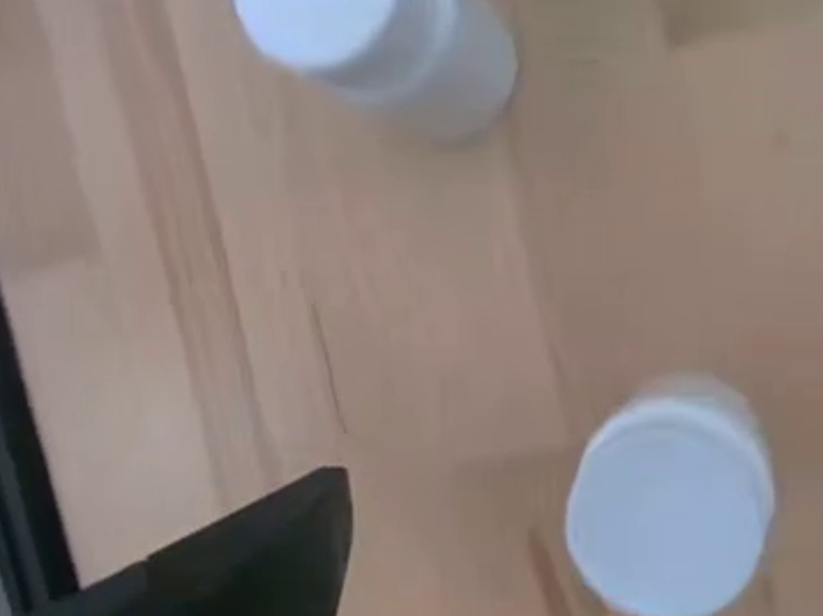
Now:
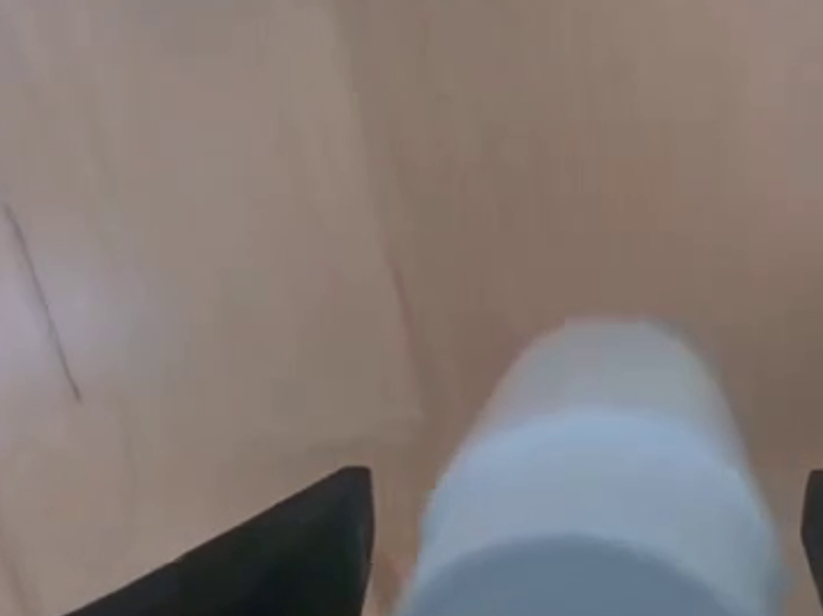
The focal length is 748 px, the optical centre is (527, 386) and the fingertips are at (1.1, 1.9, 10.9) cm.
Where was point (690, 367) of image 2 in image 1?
[735, 402]
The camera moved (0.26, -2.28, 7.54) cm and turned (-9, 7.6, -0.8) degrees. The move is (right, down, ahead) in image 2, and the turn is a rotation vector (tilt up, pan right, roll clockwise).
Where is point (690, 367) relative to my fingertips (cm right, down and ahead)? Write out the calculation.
Match in image 1: (735, 402)
Lens distortion: small
With the camera's turn undone = (735, 402) rotated by (9, -7.6, 0.8) degrees = (633, 287)
Shift in y = 287 - 367 = -80 px
Pixels from centre = 287 - 386 = -99 px
Depth = (focal length * move down - pixels from centre * move ahead) / shift = (748 * (-2.28) - (-99) * 7.54) / (-80) = (-1705.44 - (-746.46)) / (-80) = -958.98 / (-80) = 12.0 cm
Right of the camera = (x - centre x) * depth / focal length = (690 - 527) * 12.0 / 748 = 2.6 cm
Down from the camera = (y - centre y) * depth / focal length = (367 - 386) * 12.0 / 748 = -0.3 cm
Offset = (right, down, depth) - fingertips = (2.6, -0.3, 12.0) - (1.1, 1.9, 10.9) = (1.5, -2.2, 1.1) cm
Would closing now pinch that exact spot? no
